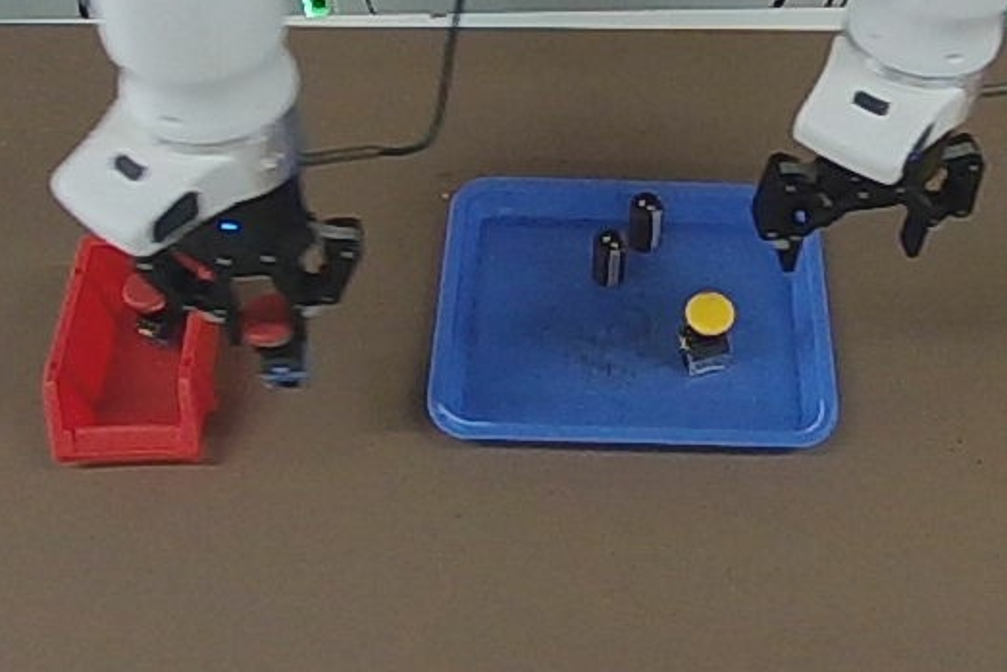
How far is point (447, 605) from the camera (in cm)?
88.6
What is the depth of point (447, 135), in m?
1.157
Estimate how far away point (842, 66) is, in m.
0.675
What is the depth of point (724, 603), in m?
0.893
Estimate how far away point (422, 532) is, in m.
0.920
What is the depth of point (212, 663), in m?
0.858
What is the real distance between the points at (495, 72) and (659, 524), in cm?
50.9
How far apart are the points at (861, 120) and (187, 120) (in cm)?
35.9
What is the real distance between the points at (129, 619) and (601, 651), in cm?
35.1
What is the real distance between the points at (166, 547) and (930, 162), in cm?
63.1
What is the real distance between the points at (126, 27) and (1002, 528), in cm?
73.4
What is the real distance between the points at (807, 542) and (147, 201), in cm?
56.6
